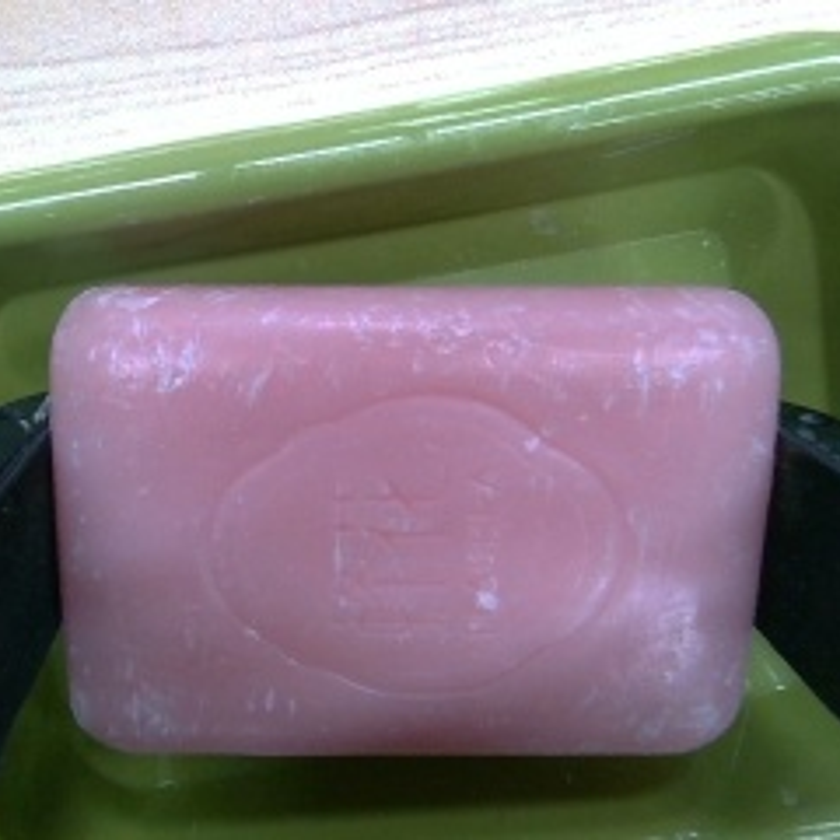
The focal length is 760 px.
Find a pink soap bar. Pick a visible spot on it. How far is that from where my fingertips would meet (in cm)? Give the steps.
Where the fingertips would meet: pixel (383, 470), depth: about 11.4 cm
Pink soap bar: pixel (414, 488), depth: about 7.0 cm
Forward = object depth - fingertip depth = 7.0 - 11.4 = -4.4 cm
Right of the fingertips: about -0.1 cm
Down from the fingertips: about -0.1 cm
Straight-line distance = sqrt(forward^2 + right^2 + down^2) = sqrt((-4.4)^2 + (-0.1)^2 + (-0.1)^2) = 4.4 cm
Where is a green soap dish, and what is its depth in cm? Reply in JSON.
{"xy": [789, 166], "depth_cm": 9.2}
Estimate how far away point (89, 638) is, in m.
0.076
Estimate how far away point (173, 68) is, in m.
0.110
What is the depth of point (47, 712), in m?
0.105
